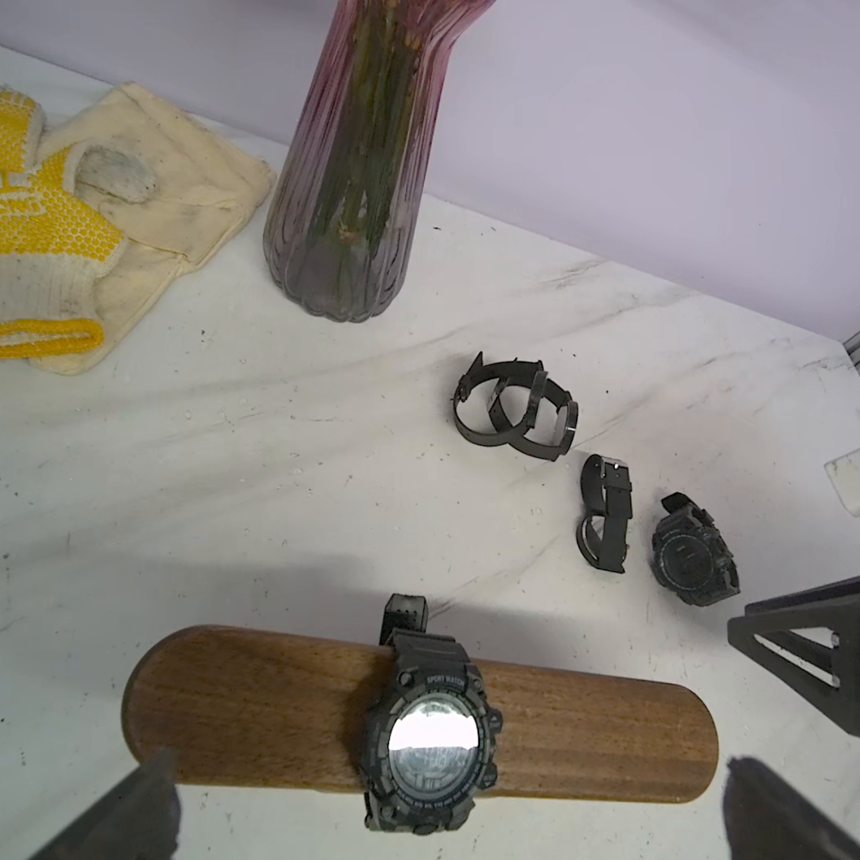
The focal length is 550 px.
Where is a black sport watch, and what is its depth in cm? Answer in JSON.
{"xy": [430, 745], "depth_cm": 19.6}
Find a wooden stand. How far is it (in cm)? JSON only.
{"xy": [256, 702], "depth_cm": 19.2}
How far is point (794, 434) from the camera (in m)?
0.605
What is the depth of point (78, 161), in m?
0.345
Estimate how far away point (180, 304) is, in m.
0.359
